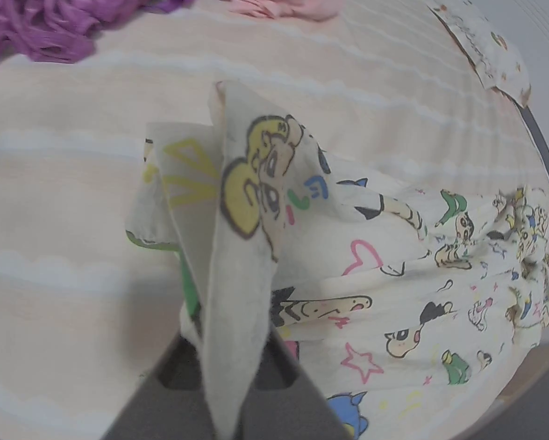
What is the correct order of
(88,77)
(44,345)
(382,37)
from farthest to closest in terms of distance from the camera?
(382,37)
(88,77)
(44,345)

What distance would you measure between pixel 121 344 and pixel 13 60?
0.736ft

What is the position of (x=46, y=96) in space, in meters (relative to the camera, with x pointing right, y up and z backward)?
(-0.153, 0.078, -0.103)

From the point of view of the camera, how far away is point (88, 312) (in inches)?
3.85

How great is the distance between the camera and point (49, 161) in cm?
10.1

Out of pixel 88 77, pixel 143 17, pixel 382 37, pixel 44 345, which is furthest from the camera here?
pixel 382 37

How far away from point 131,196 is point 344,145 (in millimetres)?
160

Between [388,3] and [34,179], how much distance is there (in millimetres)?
643

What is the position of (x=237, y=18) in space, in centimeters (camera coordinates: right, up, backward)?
(-2.9, 19.5, -18.3)

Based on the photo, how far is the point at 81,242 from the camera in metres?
0.103

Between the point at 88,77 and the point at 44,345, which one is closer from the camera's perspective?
the point at 44,345

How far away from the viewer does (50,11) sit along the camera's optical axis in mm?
86

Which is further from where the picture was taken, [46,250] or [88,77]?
[88,77]

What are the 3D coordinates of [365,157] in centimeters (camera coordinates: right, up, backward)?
(7.7, 4.8, -19.5)

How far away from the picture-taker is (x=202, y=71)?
153 millimetres

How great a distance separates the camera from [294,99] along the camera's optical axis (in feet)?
0.593

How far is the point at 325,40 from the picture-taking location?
0.730 ft

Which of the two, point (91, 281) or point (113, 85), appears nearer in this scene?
point (91, 281)

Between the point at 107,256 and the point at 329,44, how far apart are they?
0.283 meters

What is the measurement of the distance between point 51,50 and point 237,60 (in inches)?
5.98

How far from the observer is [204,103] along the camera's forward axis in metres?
0.148

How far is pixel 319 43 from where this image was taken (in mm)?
217

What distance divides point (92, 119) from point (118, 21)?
103 millimetres
